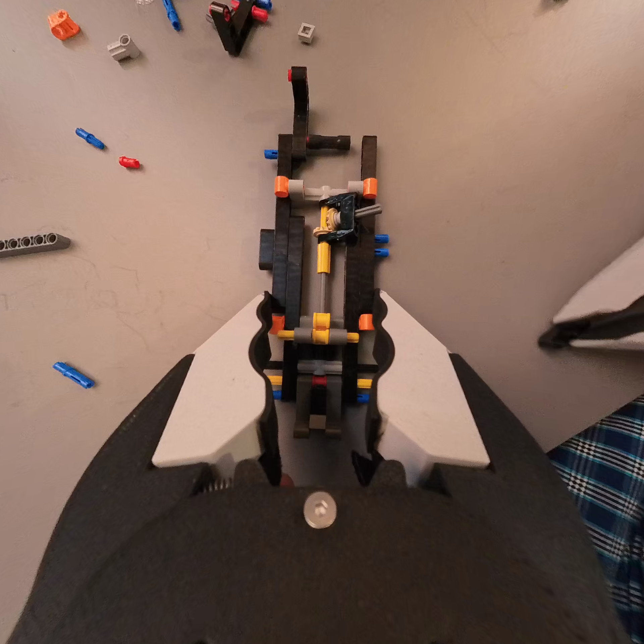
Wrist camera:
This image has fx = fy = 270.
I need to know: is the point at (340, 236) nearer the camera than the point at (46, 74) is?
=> Yes
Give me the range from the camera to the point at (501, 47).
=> 16.1 centimeters.
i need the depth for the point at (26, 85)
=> Somewhere near 17.6 centimeters.
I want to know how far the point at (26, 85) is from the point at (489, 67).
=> Looks like 29.2 centimeters.
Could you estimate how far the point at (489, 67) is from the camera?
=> 16.0 centimeters.
